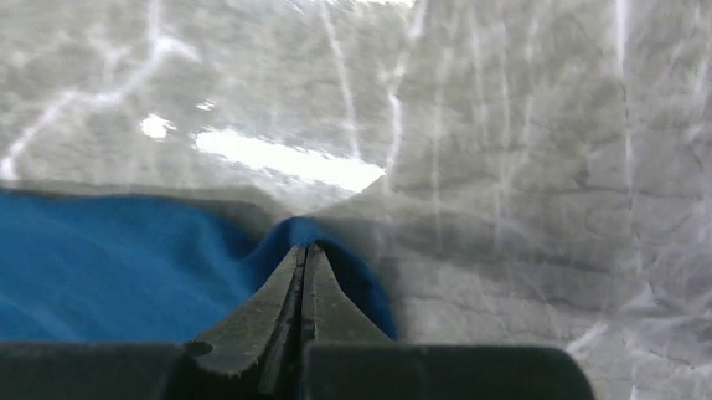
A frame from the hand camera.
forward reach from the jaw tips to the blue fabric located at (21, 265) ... 0.06 m
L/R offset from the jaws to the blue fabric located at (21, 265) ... 0.16 m to the left
